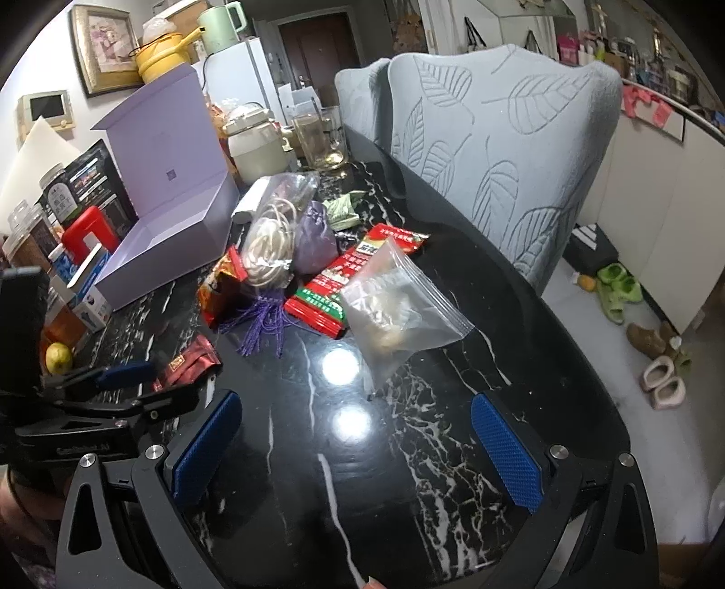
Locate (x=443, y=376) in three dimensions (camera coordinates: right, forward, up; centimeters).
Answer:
(5.4, 16.4, -4.2)

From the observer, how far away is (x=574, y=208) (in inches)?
7.08

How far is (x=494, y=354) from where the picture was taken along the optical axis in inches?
6.52

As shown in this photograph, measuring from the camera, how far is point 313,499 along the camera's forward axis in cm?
12.7

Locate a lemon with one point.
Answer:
[58,358]

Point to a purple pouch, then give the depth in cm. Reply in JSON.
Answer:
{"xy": [315, 236], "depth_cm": 24.2}

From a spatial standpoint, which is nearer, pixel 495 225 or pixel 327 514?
pixel 327 514

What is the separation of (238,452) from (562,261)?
1581 millimetres

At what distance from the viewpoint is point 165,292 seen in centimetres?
30.3

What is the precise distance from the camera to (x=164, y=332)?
0.250 metres

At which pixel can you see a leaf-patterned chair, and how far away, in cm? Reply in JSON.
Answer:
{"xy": [508, 136], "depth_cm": 23.5}

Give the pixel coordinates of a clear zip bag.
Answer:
(399, 308)

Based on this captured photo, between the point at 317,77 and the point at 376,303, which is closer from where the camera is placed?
the point at 376,303

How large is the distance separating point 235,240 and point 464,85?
1.306 feet

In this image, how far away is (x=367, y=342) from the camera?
161 mm

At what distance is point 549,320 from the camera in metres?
0.172

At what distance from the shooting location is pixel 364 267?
182 mm

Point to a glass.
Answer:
(320, 136)

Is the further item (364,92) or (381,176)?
(364,92)

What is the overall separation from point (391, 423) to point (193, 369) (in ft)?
0.526

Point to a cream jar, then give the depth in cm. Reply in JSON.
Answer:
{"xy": [258, 145], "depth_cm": 40.4}

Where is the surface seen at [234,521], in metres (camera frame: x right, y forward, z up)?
(-0.074, 0.120, -0.129)

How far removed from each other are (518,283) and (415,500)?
0.178 m
